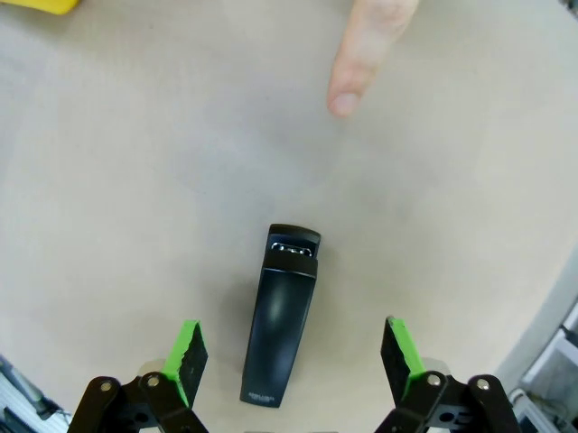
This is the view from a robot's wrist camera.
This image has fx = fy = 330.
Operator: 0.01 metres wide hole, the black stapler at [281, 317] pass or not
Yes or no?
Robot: No.
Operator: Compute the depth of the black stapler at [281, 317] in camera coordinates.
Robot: Roughly 16.3 centimetres.
